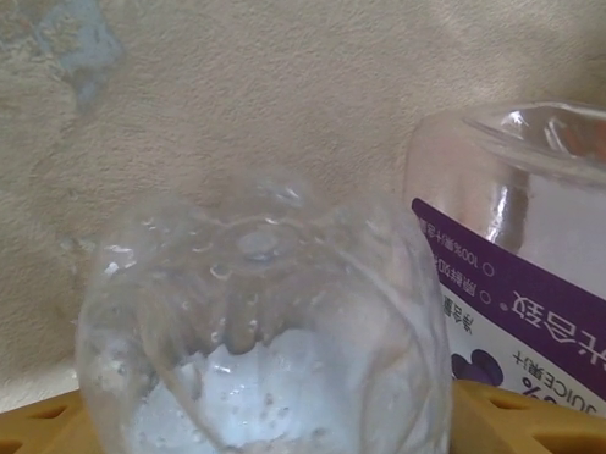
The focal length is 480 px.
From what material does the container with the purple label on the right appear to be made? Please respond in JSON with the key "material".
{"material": "clear plastic"}
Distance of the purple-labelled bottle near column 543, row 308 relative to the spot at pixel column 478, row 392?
~0.019 meters
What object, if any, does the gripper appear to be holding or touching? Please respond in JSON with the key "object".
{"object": "transparent bottle-like container"}
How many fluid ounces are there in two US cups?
There are 16 US fluid ounces in two US cups.
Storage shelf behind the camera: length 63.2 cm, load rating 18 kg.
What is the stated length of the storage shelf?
The stated length of the storage shelf is 63.2 cm.
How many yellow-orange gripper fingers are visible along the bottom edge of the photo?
There are two yellow-orange gripper fingers visible.
